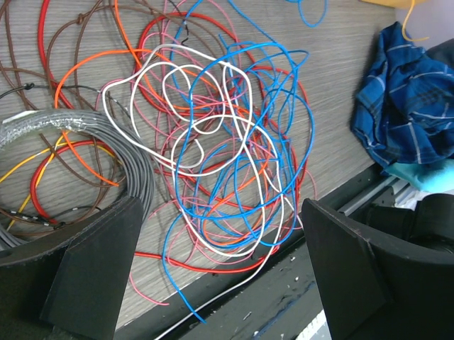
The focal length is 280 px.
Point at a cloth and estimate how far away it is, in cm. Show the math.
Location: (402, 122)
Edges: (402, 37), (402, 162)
Apparent size = 162 - 37 = 125 px
Real size ~ 21.3 cm
Depth = focal length * real size / apparent size = 280 * 21.3 / 125 = 47.7 cm
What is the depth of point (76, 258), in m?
0.084
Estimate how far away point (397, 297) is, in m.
0.068
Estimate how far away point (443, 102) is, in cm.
44.3
